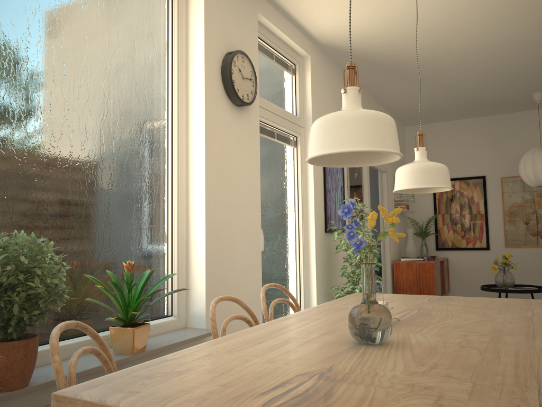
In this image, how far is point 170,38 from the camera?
288 cm

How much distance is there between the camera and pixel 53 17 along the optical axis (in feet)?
7.07

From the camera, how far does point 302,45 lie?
4.24m

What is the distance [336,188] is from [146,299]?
9.64ft

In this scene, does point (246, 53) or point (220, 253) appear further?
point (246, 53)

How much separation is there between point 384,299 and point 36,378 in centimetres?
147

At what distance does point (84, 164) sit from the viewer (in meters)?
2.26

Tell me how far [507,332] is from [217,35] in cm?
243

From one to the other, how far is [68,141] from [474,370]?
1.93 metres

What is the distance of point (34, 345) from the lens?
1678 millimetres

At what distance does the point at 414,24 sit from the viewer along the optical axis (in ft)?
13.5

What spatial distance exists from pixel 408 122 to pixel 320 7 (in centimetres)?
422

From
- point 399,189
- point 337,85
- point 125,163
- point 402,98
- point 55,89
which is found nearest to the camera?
point 399,189

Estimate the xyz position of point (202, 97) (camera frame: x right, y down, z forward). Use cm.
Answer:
(-42, -62, 287)

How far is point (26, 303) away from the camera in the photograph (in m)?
1.65

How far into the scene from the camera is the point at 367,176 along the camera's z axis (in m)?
5.77

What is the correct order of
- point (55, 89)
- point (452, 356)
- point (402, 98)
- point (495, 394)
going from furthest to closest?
point (402, 98) > point (55, 89) > point (452, 356) > point (495, 394)

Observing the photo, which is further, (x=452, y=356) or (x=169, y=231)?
(x=169, y=231)

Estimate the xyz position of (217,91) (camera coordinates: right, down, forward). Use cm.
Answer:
(-34, -69, 299)

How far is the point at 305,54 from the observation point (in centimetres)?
435

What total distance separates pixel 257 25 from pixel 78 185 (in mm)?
1958

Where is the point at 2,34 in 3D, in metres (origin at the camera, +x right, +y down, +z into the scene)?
(-1.11, -0.68, 1.93)

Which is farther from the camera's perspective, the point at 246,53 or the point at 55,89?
the point at 246,53
